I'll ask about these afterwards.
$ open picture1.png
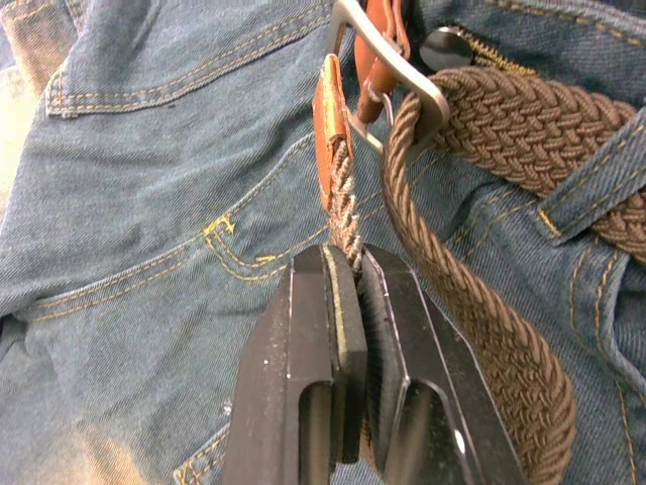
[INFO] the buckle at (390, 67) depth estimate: 4.0 inches
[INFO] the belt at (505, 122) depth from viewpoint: 4.1 inches
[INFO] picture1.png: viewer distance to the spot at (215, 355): 6.7 inches
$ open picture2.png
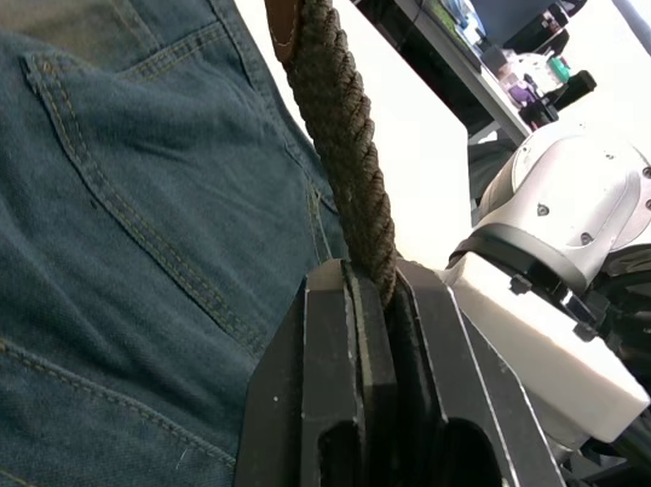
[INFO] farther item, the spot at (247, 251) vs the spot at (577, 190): The spot at (247, 251)
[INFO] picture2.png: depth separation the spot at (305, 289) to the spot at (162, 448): 3.7 inches
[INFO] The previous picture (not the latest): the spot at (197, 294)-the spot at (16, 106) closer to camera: The spot at (197, 294)
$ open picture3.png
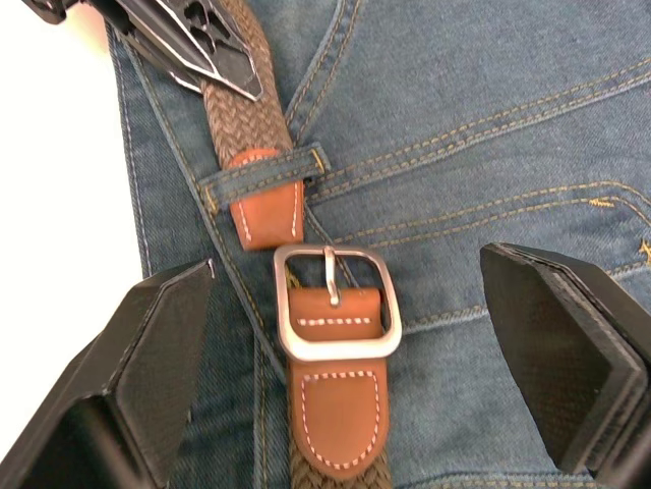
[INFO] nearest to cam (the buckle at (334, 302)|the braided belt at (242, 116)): The buckle
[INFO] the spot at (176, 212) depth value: 5.6 inches
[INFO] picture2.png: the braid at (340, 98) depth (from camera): 2.9 inches
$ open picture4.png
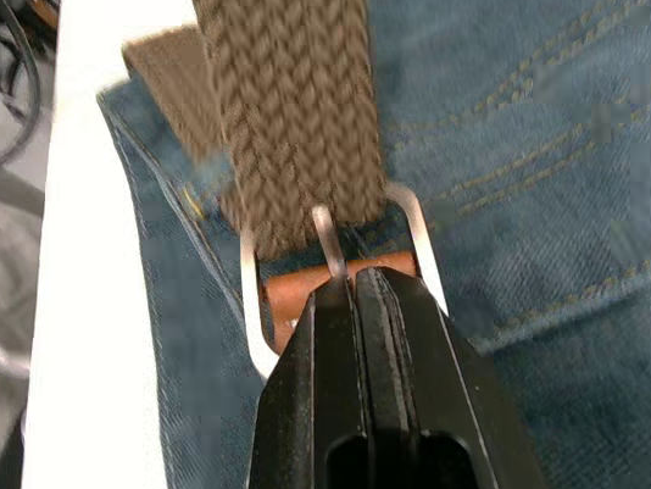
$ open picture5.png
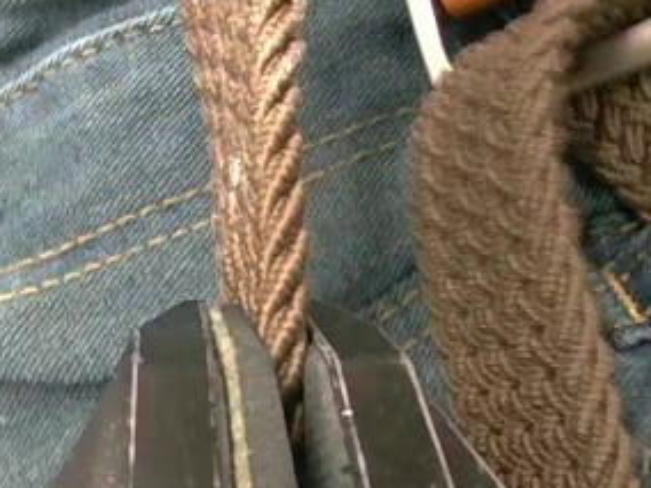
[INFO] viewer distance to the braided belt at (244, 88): 3.4 inches
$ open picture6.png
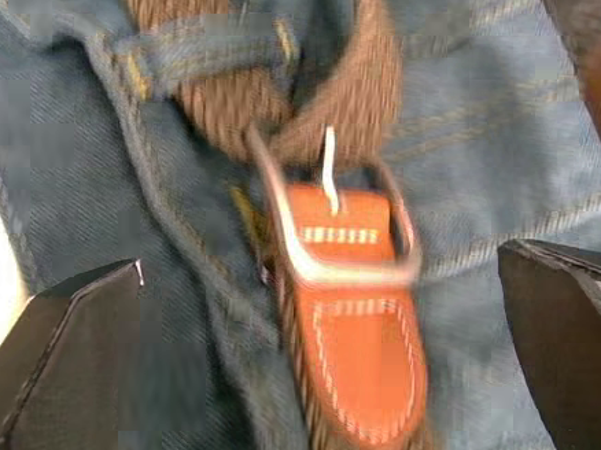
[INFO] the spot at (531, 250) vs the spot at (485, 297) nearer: The spot at (531, 250)
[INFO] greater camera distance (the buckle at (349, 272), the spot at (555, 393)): The buckle at (349, 272)
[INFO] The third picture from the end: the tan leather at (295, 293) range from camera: 3.7 inches
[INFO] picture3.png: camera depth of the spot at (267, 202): 5.5 inches
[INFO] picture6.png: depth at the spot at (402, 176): 5.6 inches
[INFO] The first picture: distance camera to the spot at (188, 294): 7.1 inches
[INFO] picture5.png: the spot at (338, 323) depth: 3.3 inches
